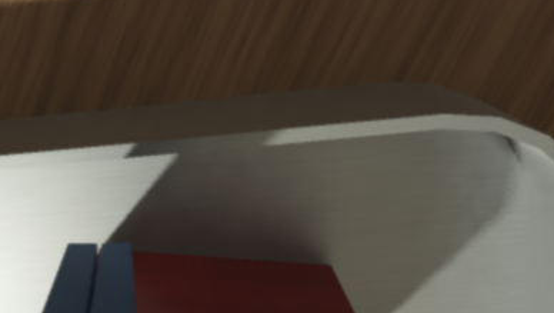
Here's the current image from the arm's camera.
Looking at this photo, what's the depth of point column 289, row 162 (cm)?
16.3 centimetres
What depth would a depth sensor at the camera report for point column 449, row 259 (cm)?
18.1 centimetres
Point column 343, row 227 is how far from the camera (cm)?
17.3 centimetres
